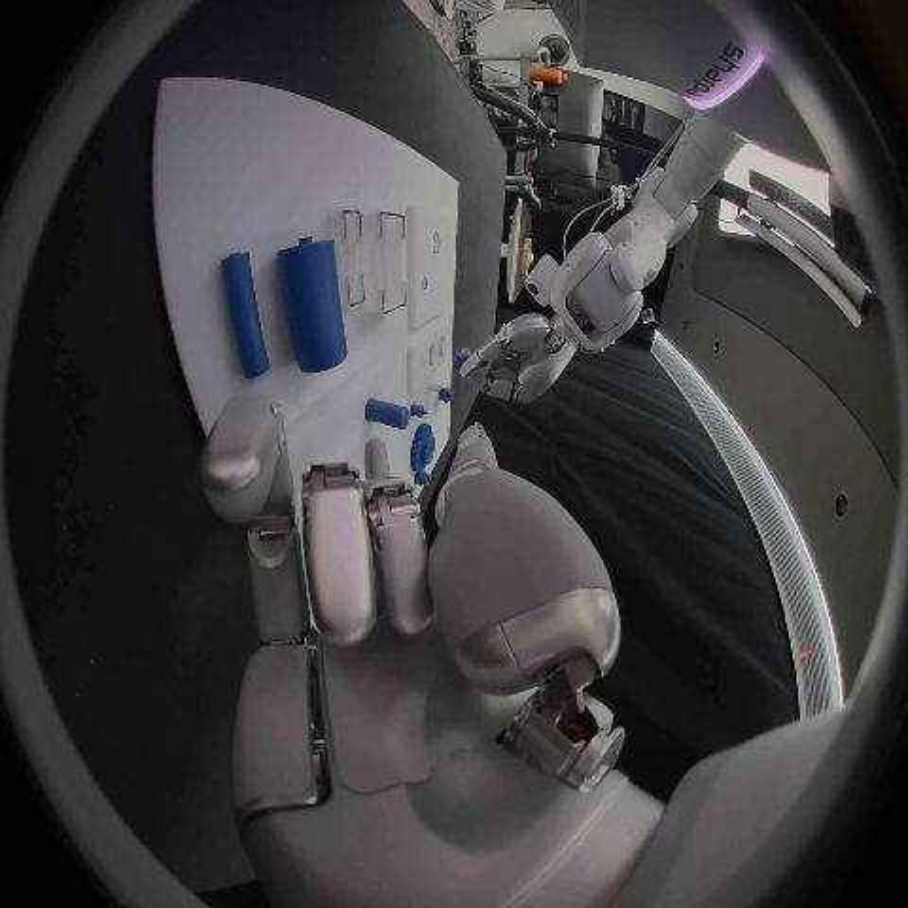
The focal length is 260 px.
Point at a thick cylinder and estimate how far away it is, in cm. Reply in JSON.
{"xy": [307, 273], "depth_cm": 10.6}
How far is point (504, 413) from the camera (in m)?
1.307
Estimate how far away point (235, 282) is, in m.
0.082
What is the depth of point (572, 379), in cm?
165.0
